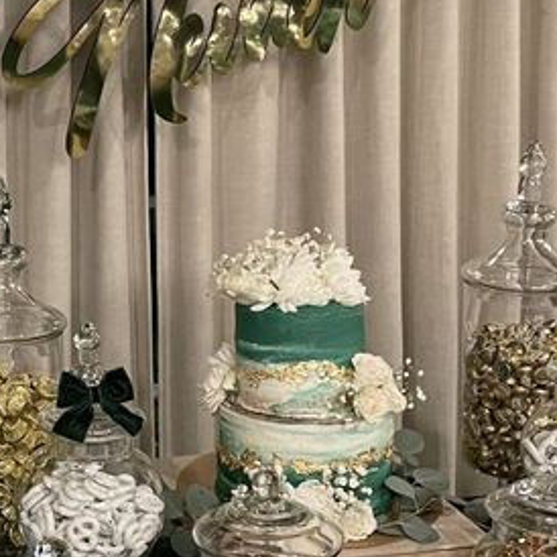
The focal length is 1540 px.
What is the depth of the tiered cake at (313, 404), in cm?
171.1
